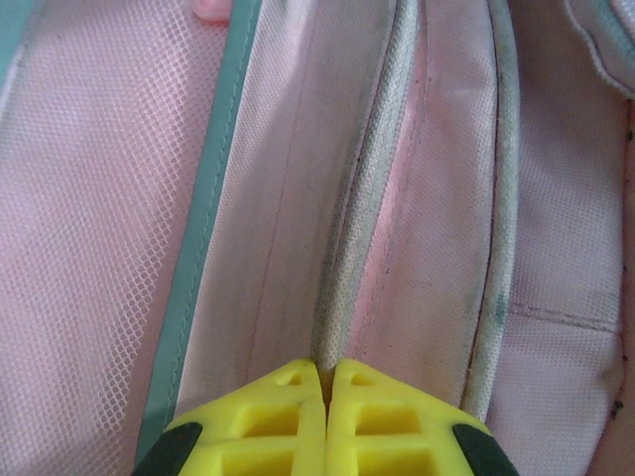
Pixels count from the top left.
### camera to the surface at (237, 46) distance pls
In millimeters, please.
roughly 121mm

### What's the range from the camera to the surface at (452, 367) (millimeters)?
roughly 107mm

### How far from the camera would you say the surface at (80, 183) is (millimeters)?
roughly 133mm

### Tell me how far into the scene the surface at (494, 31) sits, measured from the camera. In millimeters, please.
roughly 116mm

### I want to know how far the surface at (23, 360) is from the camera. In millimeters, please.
roughly 120mm

